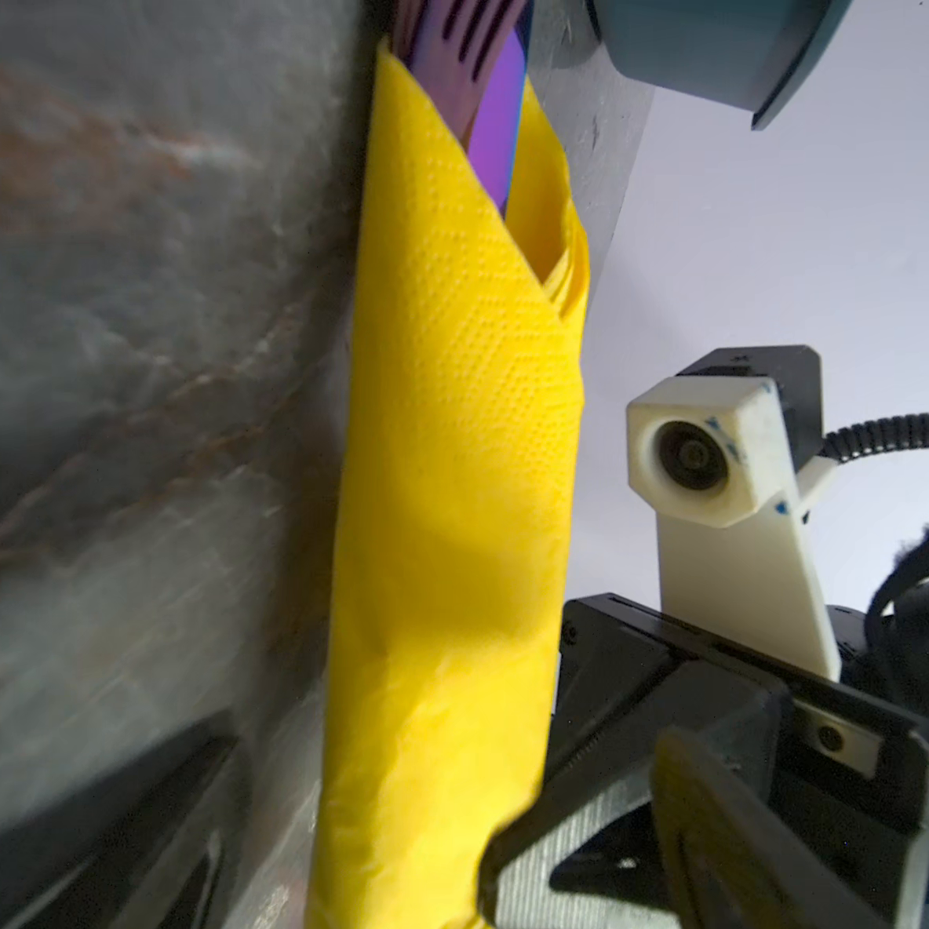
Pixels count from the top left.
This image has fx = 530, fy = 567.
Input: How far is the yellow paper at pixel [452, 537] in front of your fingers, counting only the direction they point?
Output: Roughly 9 millimeters
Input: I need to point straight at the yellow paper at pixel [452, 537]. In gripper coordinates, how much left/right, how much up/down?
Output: Right 3 millimeters, then up 40 millimeters
